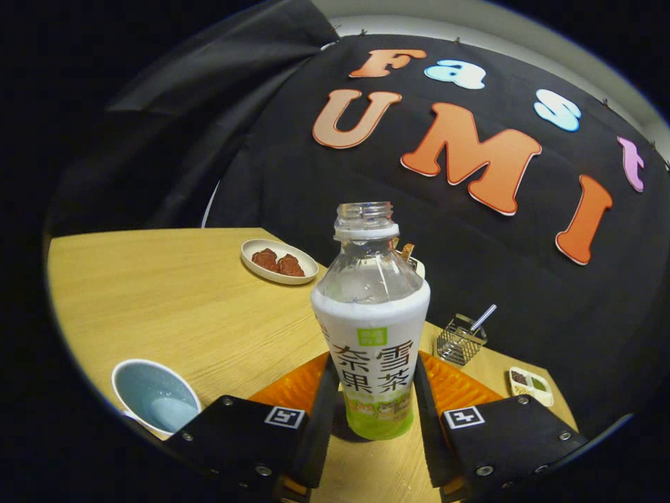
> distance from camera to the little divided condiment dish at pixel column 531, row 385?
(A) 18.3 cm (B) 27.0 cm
B
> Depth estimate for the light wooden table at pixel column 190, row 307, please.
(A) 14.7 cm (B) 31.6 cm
B
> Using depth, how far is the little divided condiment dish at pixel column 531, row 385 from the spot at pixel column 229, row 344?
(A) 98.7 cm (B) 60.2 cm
B
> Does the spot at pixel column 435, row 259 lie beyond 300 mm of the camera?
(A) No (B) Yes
B
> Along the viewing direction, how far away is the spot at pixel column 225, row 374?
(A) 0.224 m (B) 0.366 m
A
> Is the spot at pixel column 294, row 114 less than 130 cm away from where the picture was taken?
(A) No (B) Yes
B
